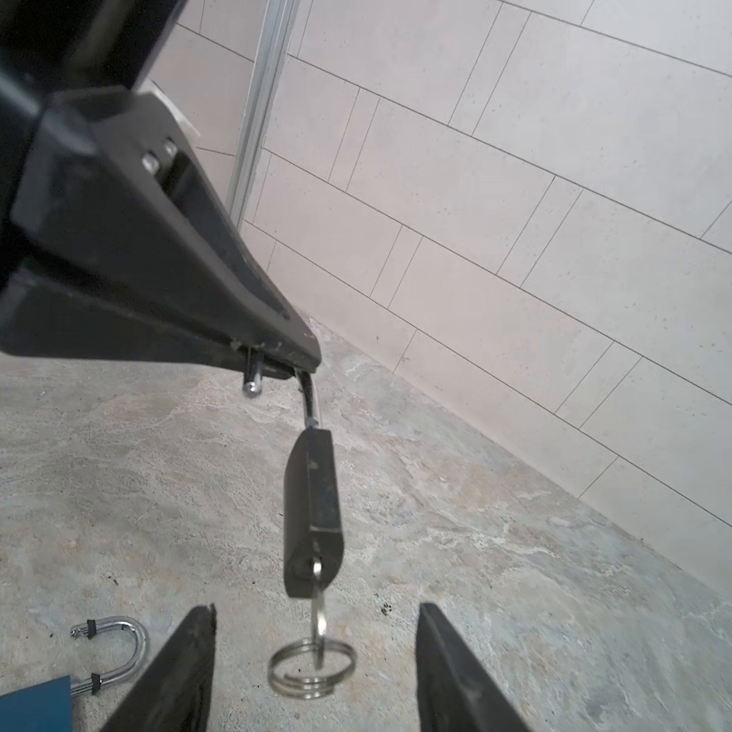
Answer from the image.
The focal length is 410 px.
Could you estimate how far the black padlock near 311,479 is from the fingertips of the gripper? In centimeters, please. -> 3.2 cm
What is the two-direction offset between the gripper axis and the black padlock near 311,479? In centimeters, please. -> 0.3 cm right; 2.6 cm up
